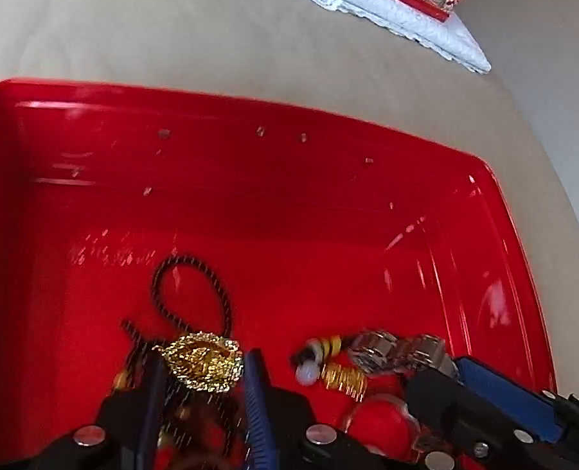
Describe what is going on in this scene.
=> A gripper with dark fingers reaches into a red container holding jewelry-like items, including a dark twisted cord, a shiny gold-coloured piece and a silver-coloured metal item. The container rests on a plain beige-grey surface, and part of a white cloth with something red on it shows at the top edge.
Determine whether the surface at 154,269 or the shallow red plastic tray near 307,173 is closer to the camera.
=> surface at 154,269
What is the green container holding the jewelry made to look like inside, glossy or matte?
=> The container is red rather than green, and its inside looks glossy.
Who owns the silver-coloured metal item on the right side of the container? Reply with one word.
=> Unknown
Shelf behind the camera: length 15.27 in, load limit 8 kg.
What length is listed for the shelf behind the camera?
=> 15.27 in
